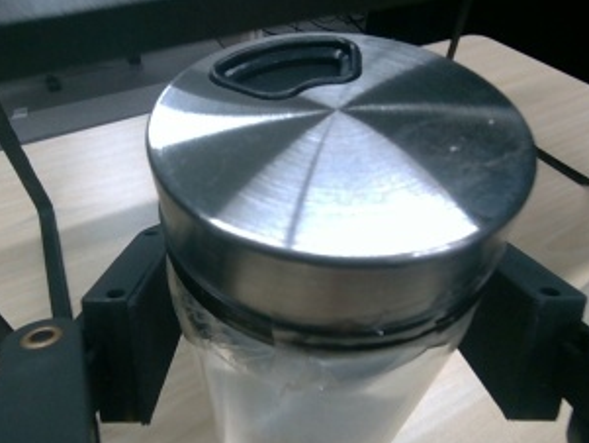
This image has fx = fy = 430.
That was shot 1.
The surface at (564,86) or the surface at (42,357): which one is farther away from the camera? The surface at (564,86).
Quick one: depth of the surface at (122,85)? ~174.1 cm.
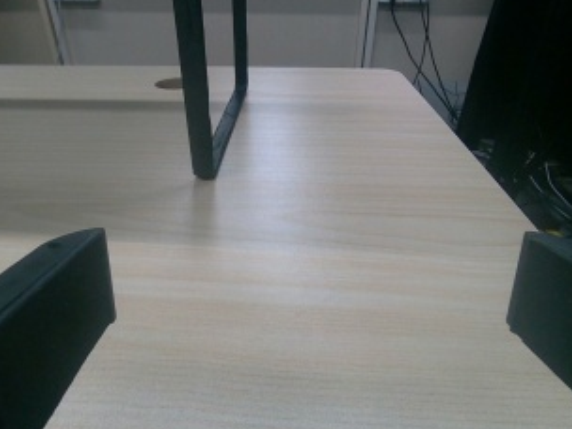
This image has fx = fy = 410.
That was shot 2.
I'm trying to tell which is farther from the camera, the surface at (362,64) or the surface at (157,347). The surface at (362,64).
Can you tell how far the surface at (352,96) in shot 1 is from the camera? ~6.8 cm.
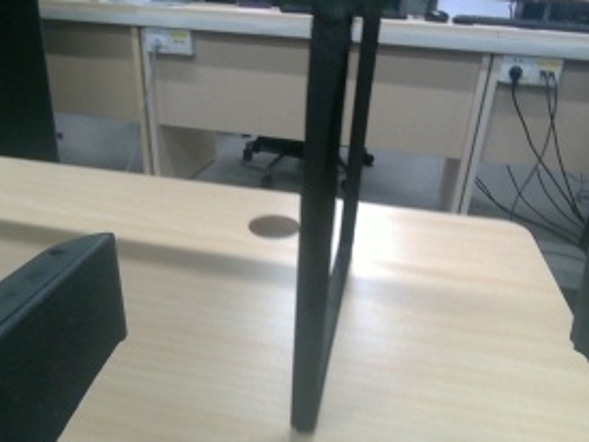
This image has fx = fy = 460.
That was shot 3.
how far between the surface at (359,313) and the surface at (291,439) ~12.0 cm.
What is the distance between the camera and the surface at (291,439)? ~24.4 cm.
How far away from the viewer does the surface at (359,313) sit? ~34.3 cm.
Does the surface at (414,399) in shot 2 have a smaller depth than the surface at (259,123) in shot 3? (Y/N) Y.
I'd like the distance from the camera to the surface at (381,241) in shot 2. ~21.8 cm.
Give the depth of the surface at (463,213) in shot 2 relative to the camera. ~24.5 cm.
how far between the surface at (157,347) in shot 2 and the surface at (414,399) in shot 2 ~9.5 cm.
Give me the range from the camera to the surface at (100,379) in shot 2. ~14.2 cm.
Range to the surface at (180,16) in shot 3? ~160.2 cm.
